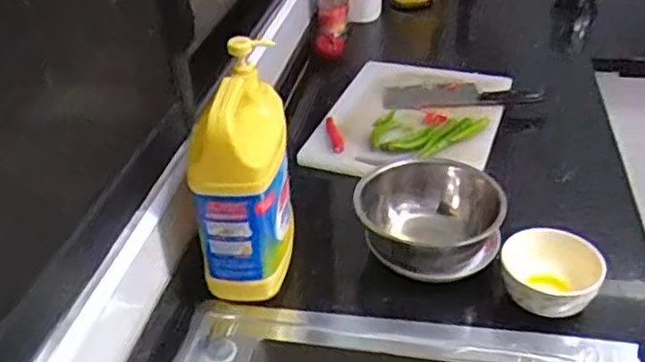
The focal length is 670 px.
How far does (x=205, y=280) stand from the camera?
0.843 m

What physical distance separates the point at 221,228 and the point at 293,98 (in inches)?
29.26

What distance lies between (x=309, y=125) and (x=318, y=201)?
322 mm

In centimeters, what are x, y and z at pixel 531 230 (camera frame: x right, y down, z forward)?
(25.9, 6.2, 83.0)

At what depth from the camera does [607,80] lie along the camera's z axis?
143.3 centimetres

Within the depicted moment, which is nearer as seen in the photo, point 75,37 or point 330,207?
point 75,37

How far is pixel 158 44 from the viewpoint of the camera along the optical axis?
864 millimetres

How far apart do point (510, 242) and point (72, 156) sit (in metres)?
0.581

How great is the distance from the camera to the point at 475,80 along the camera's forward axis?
4.221 feet

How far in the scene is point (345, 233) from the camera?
1.280 m

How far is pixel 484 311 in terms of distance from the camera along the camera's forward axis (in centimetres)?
100.6

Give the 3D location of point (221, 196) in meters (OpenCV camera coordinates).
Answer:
(-0.112, 0.017, 0.743)

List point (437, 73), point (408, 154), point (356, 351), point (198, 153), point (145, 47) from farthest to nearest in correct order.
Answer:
point (437, 73) > point (408, 154) > point (145, 47) > point (356, 351) > point (198, 153)

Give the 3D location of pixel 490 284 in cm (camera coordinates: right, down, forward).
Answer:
(24.9, 15.4, 98.9)

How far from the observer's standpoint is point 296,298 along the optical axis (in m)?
0.850

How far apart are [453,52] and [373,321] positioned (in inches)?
58.68

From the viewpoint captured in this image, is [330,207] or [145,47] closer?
[145,47]

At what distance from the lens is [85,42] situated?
0.950 m

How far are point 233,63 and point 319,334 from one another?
0.347m

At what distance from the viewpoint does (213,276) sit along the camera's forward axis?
820 millimetres

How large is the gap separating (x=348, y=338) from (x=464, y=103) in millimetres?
575

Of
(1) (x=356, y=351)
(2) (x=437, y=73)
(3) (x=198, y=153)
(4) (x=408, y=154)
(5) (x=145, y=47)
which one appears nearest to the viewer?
(3) (x=198, y=153)
